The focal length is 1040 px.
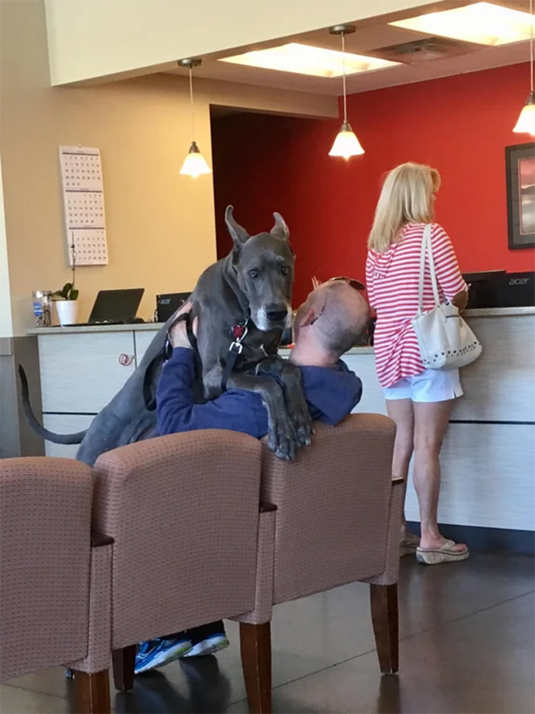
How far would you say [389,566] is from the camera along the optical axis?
2.74 metres

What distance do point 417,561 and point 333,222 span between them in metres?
4.39

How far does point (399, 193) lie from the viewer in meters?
3.90

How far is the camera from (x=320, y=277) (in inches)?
316

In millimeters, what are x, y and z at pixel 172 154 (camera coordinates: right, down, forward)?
(-601, -1282, 6562)

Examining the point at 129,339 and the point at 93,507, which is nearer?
the point at 93,507

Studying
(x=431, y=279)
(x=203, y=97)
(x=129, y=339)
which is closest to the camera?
(x=431, y=279)

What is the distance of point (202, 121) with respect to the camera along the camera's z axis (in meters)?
6.76

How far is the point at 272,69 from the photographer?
6500 millimetres

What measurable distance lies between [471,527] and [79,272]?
290 centimetres

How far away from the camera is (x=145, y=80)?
6398mm

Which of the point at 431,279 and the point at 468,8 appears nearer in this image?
the point at 431,279

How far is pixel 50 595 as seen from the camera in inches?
80.2

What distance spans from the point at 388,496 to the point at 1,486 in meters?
1.16

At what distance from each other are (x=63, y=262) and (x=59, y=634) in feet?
13.6

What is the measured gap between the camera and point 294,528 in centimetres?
248

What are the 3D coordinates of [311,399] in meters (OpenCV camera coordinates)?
(0.11, 0.10, 2.54)

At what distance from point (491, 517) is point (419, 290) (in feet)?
3.30

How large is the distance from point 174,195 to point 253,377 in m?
4.23

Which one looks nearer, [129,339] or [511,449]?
[511,449]

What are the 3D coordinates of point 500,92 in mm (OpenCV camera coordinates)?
(1579, -1791, 7023)

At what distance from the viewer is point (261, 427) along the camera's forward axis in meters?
2.47

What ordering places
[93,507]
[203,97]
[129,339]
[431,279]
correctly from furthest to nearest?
[203,97] → [129,339] → [431,279] → [93,507]
